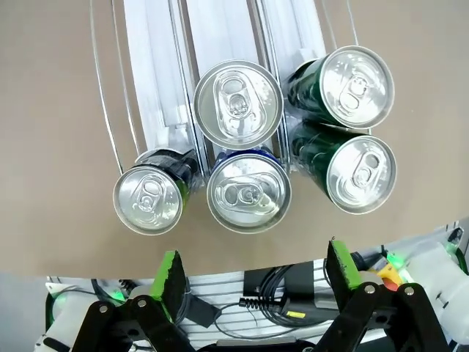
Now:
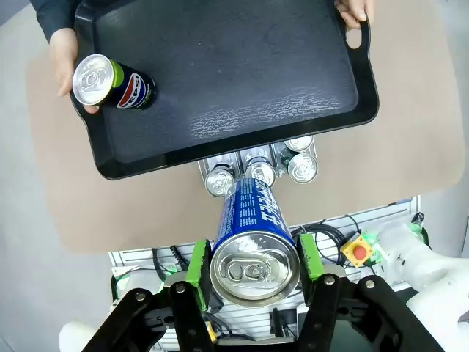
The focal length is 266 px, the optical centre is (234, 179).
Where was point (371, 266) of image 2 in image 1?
hidden
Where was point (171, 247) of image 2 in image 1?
hidden
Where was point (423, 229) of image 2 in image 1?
[458, 249]
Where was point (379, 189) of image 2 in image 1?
[438, 204]
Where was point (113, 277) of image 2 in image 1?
[49, 294]
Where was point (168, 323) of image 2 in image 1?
on the gripper
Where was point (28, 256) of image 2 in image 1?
out of view
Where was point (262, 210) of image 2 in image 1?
moved
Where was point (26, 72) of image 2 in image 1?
out of view
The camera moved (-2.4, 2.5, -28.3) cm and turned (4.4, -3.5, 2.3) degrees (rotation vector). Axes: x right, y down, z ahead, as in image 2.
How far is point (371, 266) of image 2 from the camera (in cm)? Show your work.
In image 1: hidden, so can't triangulate
Estimated depth ≈ 72.6 cm
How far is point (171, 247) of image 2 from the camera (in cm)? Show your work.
In image 1: hidden, so can't triangulate
Estimated depth ≈ 78.0 cm
